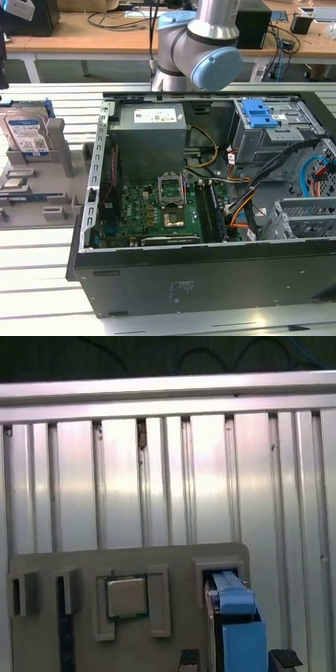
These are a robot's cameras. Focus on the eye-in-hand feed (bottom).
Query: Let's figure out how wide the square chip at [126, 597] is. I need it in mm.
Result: About 32 mm.
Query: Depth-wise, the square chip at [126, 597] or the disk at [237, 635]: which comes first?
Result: The disk.
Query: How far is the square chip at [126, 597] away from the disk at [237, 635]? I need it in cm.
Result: About 16.3 cm.
